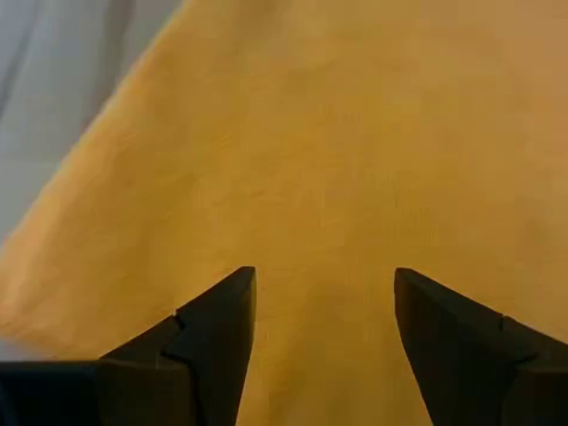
**Question:** Camera distance of the surface at (263,238) (cm)? Tell me briefly.
**Answer:** 13.5 cm.

**Question:** Camera distance of the surface at (268,392) (cm)? Tell me briefly.
**Answer:** 11.6 cm.

**Question:** Camera distance of the surface at (281,191) (cm)? Tell me briefly.
**Answer:** 14.3 cm.

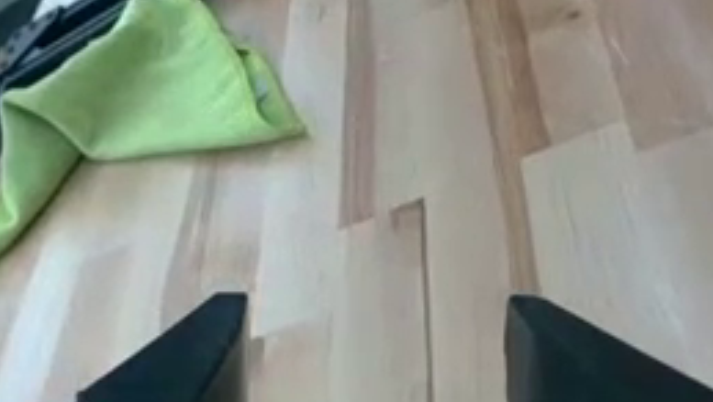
**Question:** Camera distance of the surface at (1,246) (cm)? Tell me briefly.
**Answer:** 55.5 cm.

**Question:** Camera distance of the surface at (629,373) (cm)? Tell me briefly.
**Answer:** 8.4 cm.

**Question:** Camera distance of the surface at (513,94) (cm)? Tell me briefly.
**Answer:** 39.1 cm.

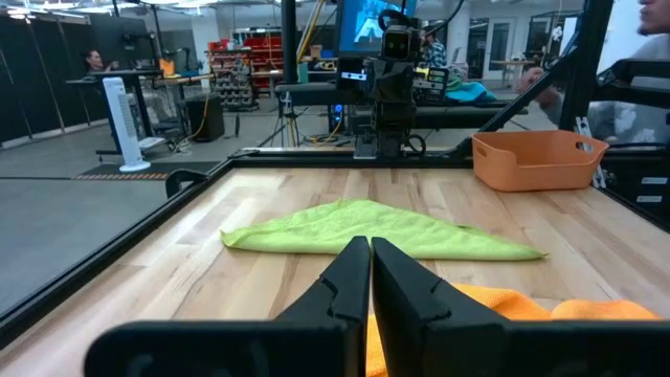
**Question:** Camera distance of the surface at (88,154) (cm)? Tell me briefly.
**Answer:** 322.5 cm.

**Question:** Camera distance of the surface at (647,191) (cm)? Tell me briefly.
**Answer:** 71.9 cm.

**Question:** Camera distance of the surface at (332,289) (cm)? Tell me briefly.
**Answer:** 6.9 cm.

